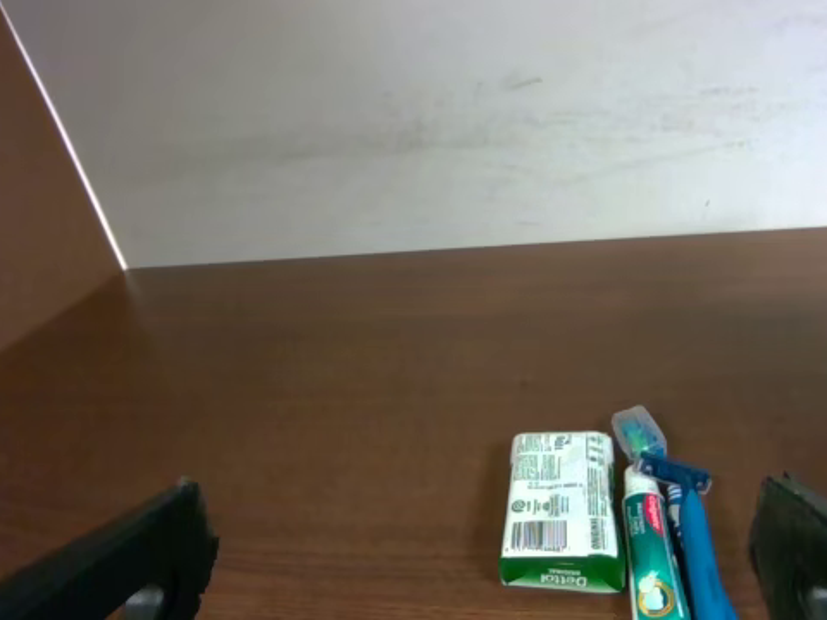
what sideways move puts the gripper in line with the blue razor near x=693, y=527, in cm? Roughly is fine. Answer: right: 10
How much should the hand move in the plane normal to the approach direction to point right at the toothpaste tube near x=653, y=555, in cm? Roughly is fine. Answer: right: 8, down: 14
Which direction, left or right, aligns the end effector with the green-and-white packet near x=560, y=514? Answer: right
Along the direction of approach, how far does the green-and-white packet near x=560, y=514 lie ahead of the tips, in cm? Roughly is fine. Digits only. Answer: 12
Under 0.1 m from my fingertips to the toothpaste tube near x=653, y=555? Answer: no
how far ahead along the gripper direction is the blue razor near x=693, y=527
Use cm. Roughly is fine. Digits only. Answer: 12
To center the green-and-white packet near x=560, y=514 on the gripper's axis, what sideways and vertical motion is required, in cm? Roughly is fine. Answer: right: 4, down: 13
